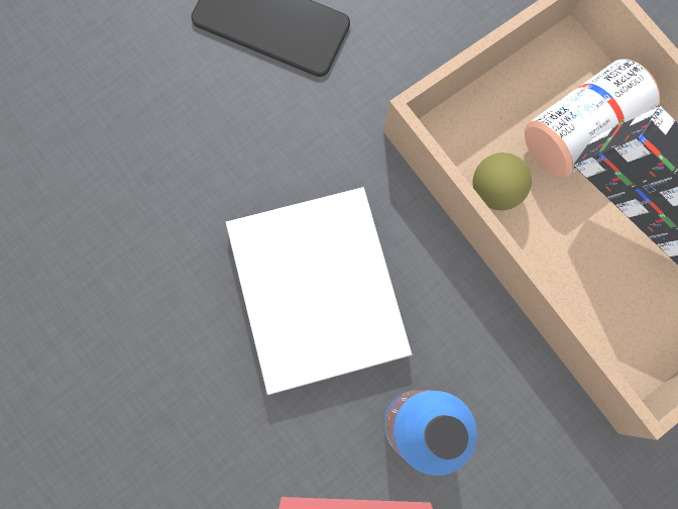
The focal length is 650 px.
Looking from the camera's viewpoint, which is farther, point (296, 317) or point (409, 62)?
point (409, 62)

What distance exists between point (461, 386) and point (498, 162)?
0.22 m

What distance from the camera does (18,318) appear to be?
0.64 metres

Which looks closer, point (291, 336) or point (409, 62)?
point (291, 336)

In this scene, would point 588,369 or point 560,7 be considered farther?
point 560,7

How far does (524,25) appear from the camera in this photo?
2.071ft

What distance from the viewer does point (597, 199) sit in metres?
0.66

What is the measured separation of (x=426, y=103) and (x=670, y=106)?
254 mm

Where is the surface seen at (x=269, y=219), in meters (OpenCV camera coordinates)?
(-0.067, -0.034, 0.633)

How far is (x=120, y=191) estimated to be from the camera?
0.66 meters

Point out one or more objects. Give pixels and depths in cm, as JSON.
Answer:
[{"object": "box", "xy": [317, 290], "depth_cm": 62.0}, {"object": "can", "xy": [589, 114], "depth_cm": 61.2}, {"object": "bottle", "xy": [431, 430], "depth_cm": 46.0}]

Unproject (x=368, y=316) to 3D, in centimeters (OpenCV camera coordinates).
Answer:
(2.8, 5.9, 61.5)

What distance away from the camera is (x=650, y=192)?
56.2cm

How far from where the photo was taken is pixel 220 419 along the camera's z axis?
618mm

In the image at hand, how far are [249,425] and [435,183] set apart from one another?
29.5cm

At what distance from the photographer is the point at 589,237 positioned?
0.66 metres

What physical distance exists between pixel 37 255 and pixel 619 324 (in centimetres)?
58.2

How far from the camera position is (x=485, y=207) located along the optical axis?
58.6 centimetres
